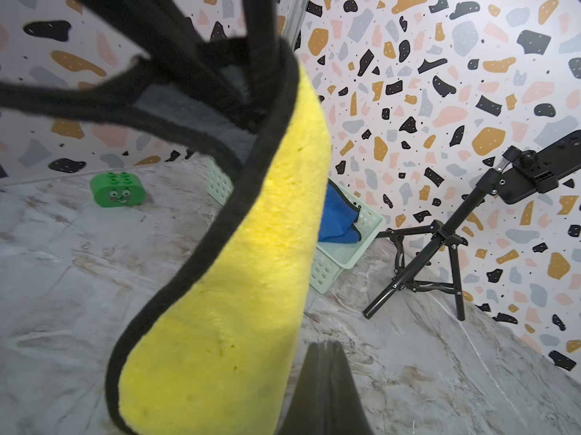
In the pointing direction, the distance still to close between the jaws and the mint perforated basket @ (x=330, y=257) is 25.9 cm.
In the left-right direction, the mint perforated basket is displaced from the claw by 0.4 cm right.
